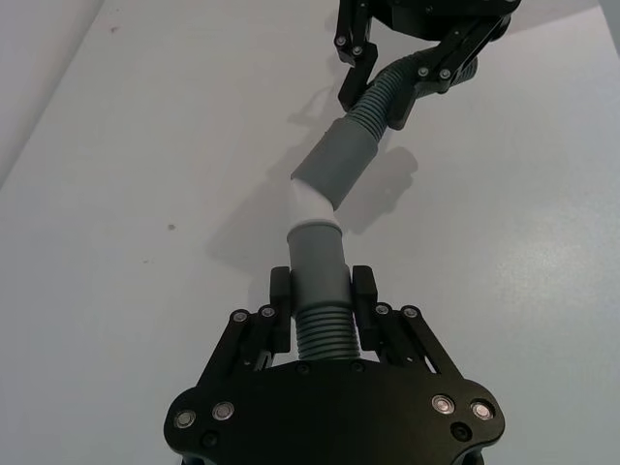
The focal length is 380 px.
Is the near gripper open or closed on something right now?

Closed on a grey ribbed part.

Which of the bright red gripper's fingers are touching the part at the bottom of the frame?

Both fingers, but that gripper is black, not red.

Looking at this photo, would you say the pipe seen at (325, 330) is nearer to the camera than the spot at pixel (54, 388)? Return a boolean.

True

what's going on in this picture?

Two robot grippers hold grey ribbed tube pieces that meet at a white section, above a pale, plain surface.

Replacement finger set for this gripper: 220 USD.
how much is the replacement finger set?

220 USD

